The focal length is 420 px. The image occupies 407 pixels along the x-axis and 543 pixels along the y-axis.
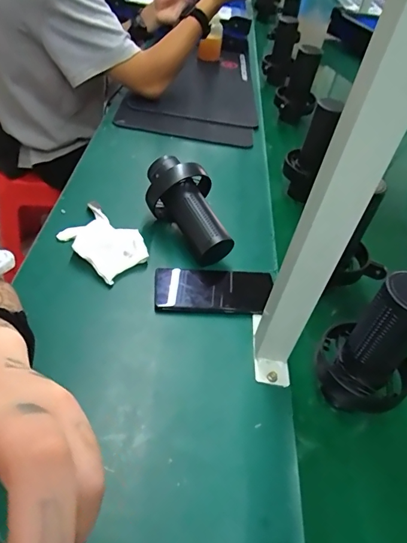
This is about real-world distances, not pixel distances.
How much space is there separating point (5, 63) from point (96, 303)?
0.648m

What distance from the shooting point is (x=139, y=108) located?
0.891 m

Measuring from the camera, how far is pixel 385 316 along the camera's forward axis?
373 mm

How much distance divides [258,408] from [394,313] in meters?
0.176

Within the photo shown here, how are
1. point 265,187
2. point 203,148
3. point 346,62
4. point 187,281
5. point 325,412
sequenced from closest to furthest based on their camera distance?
point 325,412 → point 187,281 → point 265,187 → point 203,148 → point 346,62

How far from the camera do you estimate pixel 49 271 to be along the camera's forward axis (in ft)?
1.791

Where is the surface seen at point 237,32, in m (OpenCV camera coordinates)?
(0.095, -0.661, 1.150)

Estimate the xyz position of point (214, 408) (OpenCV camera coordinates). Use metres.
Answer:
(0.012, 0.147, 0.446)

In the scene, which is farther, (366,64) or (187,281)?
(187,281)

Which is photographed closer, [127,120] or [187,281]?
[187,281]

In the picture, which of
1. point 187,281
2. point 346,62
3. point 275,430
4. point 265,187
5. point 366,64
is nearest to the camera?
point 366,64

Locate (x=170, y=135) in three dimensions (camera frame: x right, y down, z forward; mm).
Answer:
(-67, -279, 853)

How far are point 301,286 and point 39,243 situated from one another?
0.358m

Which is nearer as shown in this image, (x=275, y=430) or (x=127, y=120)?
(x=275, y=430)

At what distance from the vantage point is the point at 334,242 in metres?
0.387

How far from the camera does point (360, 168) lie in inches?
13.27

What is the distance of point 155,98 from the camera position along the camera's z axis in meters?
0.911

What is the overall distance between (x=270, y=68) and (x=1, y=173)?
2.526 feet

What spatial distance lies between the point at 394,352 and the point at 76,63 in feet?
2.541

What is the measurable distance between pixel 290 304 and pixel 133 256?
22.7 cm

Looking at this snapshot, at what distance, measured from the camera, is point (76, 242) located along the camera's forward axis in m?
0.560

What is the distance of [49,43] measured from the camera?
80.7 cm

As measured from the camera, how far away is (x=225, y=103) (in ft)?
3.215
